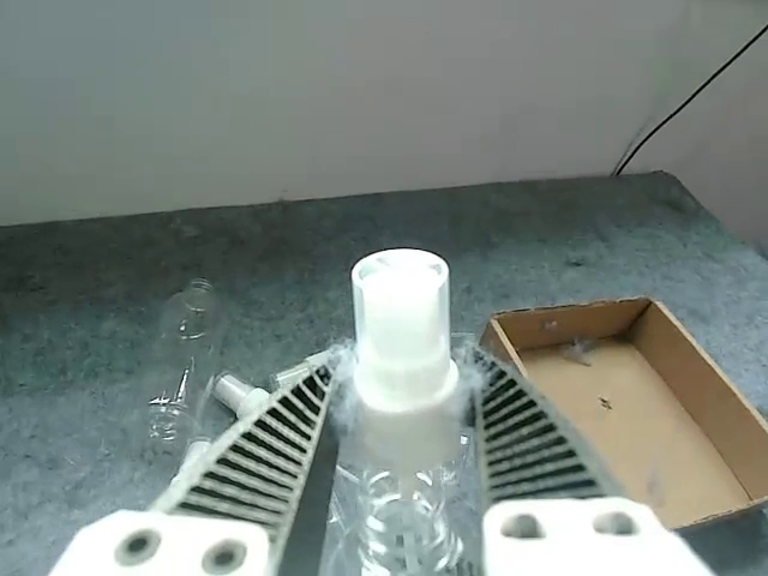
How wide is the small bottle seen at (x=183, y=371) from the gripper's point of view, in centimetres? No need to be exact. about 4 centimeters
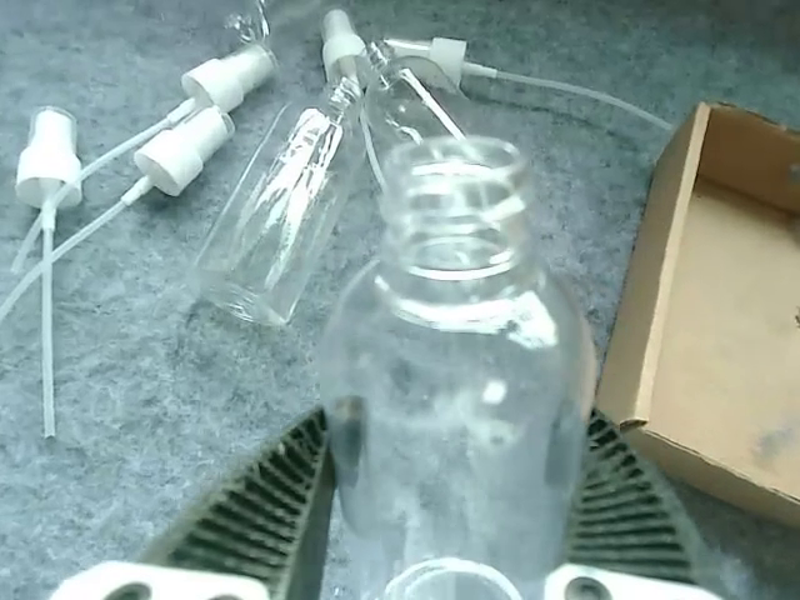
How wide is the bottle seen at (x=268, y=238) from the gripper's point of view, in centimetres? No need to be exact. about 5 centimeters
